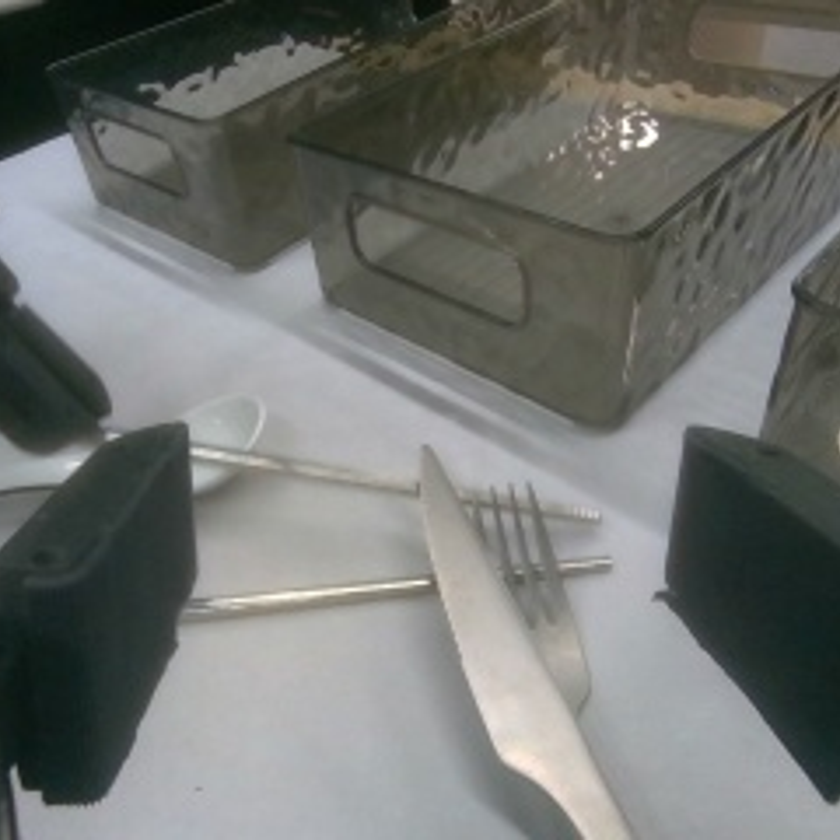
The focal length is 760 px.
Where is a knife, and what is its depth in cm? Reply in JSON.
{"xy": [537, 736], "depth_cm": 17.2}
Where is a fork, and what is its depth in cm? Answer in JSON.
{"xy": [540, 596], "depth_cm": 21.8}
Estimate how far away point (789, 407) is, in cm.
20.0
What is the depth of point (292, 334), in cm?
33.2
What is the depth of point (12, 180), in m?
0.496
